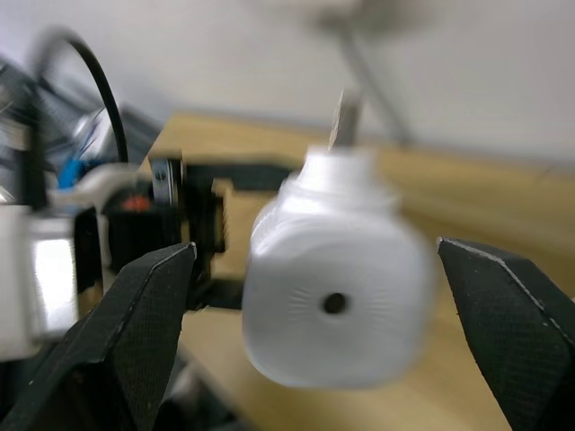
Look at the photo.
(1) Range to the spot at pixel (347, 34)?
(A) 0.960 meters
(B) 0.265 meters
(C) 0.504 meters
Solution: B
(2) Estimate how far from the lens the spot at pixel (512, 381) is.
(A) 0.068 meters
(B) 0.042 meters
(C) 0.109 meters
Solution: A
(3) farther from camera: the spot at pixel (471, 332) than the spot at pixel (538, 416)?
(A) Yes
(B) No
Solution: A
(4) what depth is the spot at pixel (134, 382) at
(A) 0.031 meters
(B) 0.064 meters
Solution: B
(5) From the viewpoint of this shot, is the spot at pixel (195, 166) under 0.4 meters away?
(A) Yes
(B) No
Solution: A
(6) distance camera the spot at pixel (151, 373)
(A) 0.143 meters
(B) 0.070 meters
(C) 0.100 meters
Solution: B
